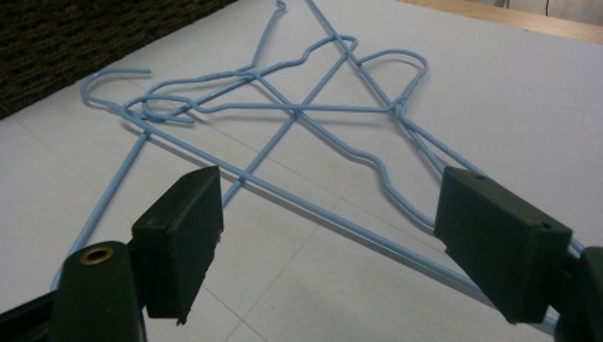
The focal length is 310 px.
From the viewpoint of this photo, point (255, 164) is 0.223 m away.
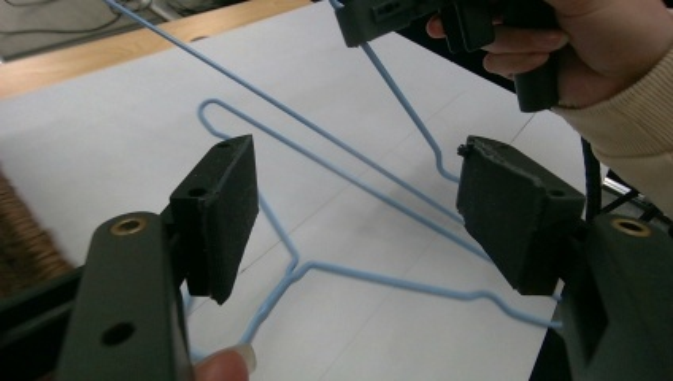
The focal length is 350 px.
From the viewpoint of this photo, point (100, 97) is 0.353 m away.
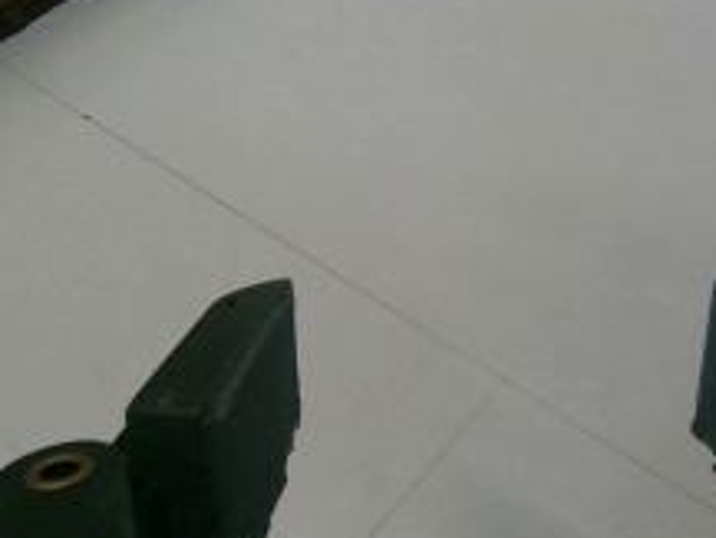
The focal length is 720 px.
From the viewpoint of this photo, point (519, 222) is 0.208 m away.
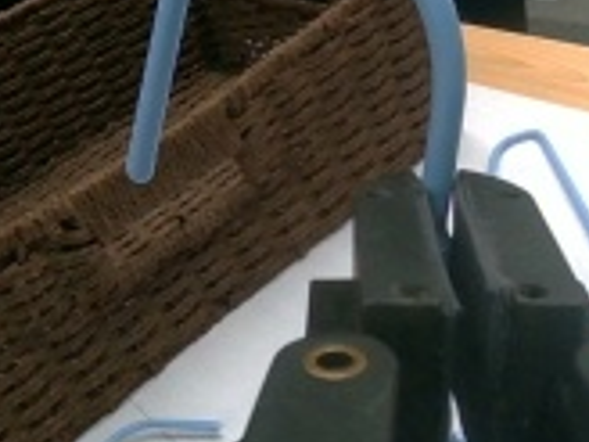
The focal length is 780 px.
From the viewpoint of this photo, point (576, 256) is 0.368 m away.
